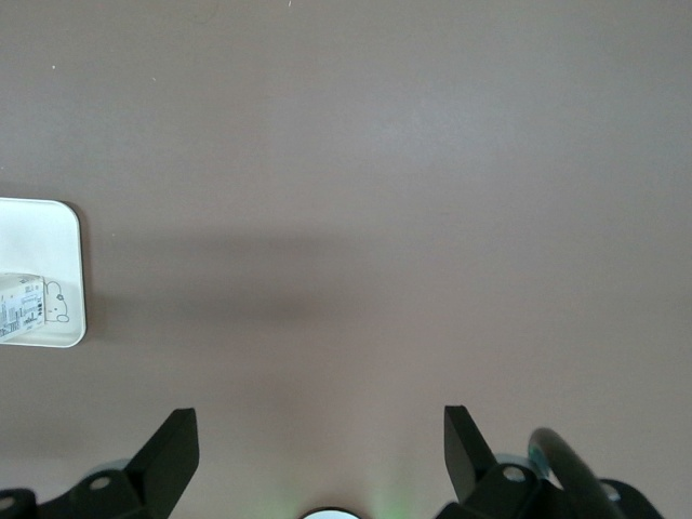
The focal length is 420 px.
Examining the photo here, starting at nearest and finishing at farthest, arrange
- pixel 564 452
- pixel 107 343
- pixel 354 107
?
pixel 564 452 → pixel 354 107 → pixel 107 343

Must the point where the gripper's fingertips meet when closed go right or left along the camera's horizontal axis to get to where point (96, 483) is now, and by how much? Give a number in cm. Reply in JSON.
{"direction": "left", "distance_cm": 5.1}

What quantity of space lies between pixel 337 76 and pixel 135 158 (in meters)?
0.298

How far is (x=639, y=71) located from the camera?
0.532m

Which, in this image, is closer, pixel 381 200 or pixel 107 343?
pixel 381 200

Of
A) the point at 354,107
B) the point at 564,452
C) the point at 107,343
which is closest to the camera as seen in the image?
the point at 564,452

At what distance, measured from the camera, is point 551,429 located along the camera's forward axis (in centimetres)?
63.5

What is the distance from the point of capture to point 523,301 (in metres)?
0.596

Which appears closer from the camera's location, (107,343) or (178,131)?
(178,131)

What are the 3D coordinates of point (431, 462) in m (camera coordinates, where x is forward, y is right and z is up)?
(0.653, 0.131, -0.315)

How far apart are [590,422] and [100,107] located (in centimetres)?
84.1

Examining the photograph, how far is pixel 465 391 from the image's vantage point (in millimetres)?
627

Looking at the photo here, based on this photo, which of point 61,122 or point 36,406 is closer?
point 61,122

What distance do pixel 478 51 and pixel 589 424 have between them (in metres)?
0.565

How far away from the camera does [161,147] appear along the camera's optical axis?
1.865ft

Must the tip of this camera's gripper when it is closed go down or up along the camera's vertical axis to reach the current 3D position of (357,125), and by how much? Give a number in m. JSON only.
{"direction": "up", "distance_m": 0.240}

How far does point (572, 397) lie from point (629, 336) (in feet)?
0.397

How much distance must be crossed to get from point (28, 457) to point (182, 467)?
753 mm

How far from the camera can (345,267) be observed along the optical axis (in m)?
0.594

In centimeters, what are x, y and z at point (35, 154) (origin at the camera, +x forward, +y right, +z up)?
(57.5, -43.5, 14.9)

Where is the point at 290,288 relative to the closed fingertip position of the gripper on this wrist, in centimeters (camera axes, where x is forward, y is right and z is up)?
(43.9, -7.3, 2.1)

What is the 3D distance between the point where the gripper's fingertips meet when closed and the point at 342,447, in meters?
0.539

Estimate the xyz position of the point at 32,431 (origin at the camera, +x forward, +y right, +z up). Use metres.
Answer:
(0.663, -0.505, -0.273)

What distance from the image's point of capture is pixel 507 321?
1.979 ft

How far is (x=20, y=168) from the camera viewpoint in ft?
1.902

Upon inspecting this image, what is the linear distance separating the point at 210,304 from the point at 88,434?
0.305 metres

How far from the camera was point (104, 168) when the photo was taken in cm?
57.6
